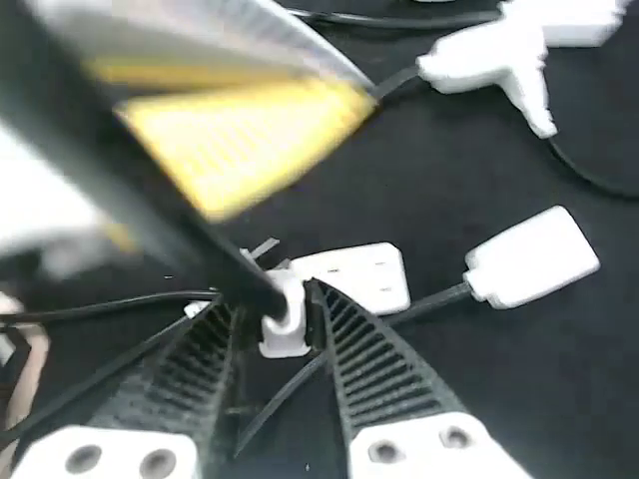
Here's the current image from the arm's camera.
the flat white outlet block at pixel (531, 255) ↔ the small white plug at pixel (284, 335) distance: 5.3in
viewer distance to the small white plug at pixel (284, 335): 4.7in
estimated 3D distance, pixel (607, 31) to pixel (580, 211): 4.5in
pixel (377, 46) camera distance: 10.1in
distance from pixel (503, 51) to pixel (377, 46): 2.6in
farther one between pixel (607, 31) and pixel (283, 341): Pixel (607, 31)
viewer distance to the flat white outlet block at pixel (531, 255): 8.0in
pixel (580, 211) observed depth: 9.1in
